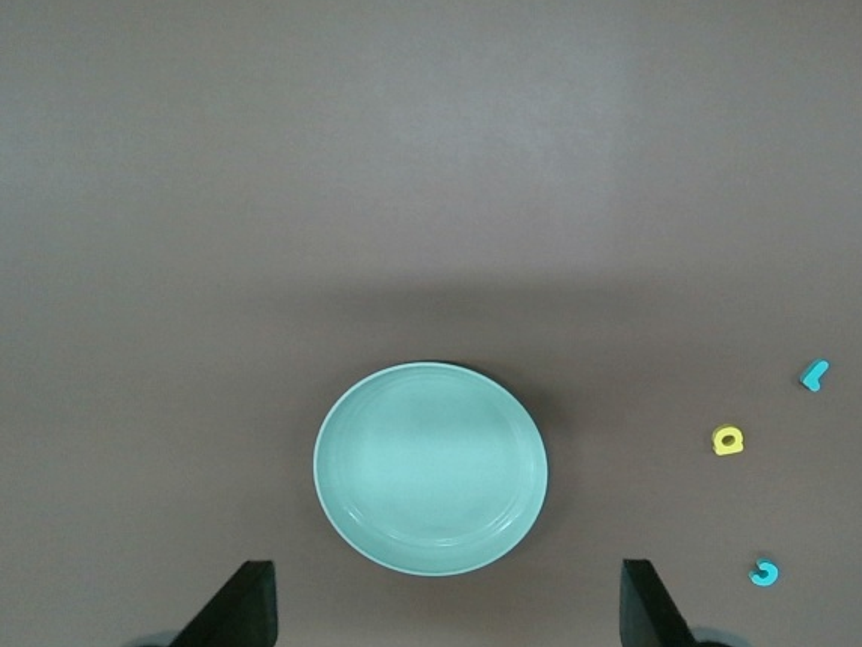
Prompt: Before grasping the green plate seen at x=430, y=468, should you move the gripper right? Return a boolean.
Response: False

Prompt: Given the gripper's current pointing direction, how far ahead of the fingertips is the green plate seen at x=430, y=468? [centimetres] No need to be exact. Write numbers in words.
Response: Thirty-four centimetres

